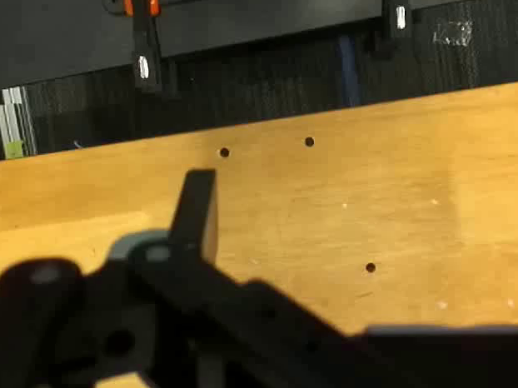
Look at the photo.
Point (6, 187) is 0.0 in above the table.
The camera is 22.4 in above the table.
